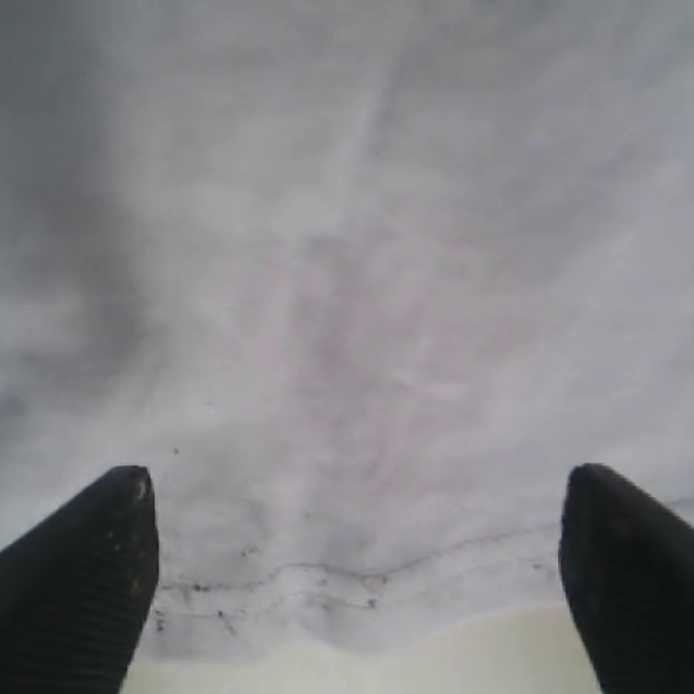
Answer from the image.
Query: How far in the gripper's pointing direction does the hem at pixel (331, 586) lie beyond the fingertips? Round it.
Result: 3 cm
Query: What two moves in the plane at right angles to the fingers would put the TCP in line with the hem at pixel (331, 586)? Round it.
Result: left: 1 cm; down: 4 cm
